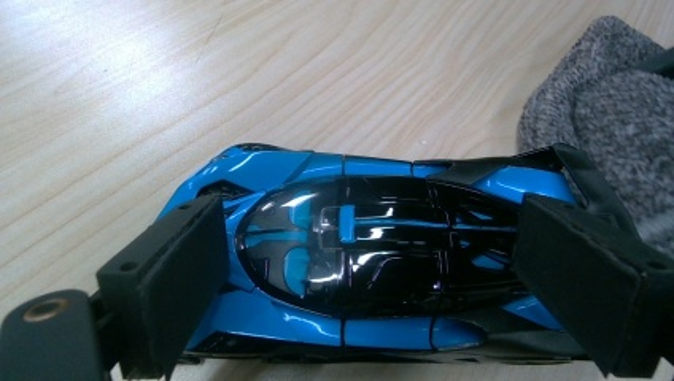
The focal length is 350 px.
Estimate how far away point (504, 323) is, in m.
0.09
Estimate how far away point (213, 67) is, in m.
0.17
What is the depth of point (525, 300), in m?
0.10
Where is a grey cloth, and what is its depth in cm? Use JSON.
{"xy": [600, 107], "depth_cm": 14.0}
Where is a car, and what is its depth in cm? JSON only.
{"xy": [371, 277], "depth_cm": 9.4}
